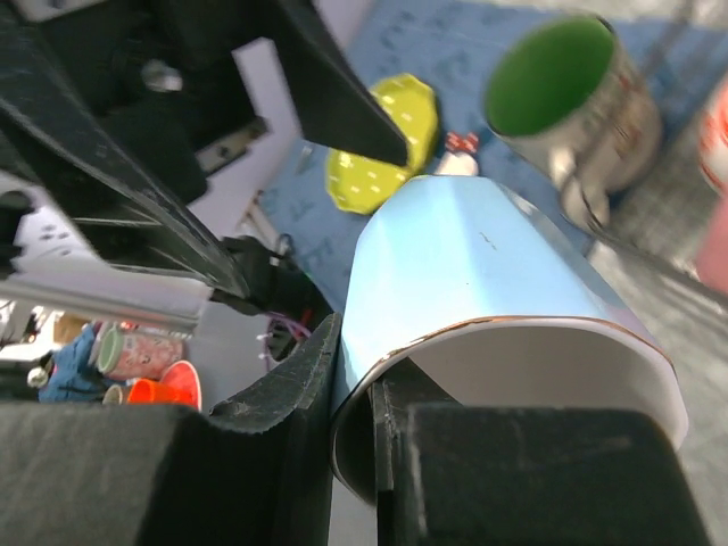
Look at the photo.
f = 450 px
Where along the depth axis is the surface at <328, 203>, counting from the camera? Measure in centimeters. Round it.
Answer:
67 centimeters
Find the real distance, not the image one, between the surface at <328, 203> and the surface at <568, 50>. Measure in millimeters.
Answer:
398 millimeters
